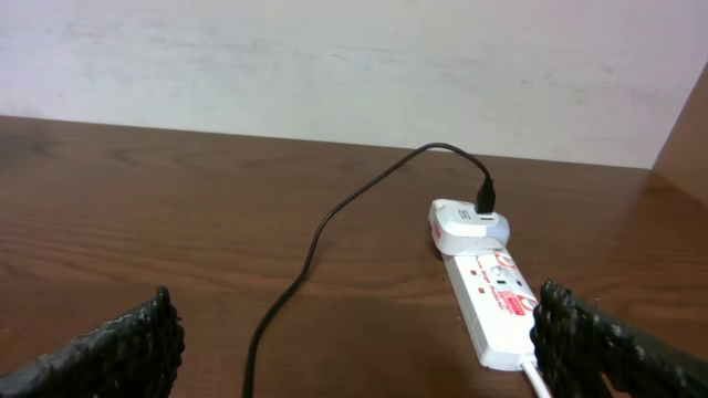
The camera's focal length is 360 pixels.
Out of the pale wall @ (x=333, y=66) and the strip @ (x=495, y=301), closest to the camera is the strip.
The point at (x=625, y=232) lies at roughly 456 mm from the camera.
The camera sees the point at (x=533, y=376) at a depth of 260 mm.
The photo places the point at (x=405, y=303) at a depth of 329 mm.
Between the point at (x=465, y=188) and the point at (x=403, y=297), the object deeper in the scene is the point at (x=465, y=188).
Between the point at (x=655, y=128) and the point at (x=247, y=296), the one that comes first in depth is the point at (x=247, y=296).
